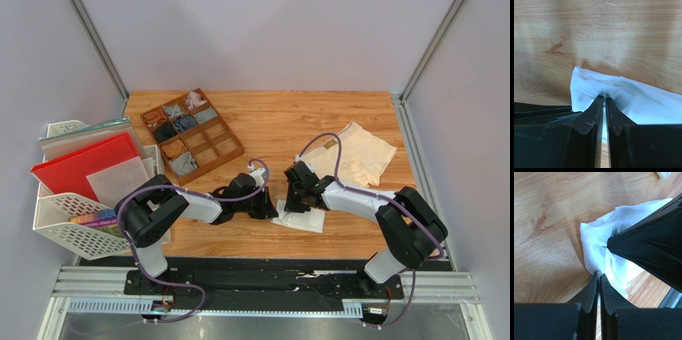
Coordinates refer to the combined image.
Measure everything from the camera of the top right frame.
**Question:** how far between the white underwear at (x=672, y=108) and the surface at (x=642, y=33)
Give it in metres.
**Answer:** 0.074 m.

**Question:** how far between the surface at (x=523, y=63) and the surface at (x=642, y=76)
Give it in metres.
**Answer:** 0.131 m.

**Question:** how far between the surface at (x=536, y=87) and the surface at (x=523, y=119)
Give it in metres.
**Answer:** 0.062 m.

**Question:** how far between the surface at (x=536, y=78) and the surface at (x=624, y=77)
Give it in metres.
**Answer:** 0.103 m.

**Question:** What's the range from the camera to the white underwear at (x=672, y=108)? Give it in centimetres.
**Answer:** 13.4 cm.

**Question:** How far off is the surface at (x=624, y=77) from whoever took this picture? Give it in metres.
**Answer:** 0.137 m.

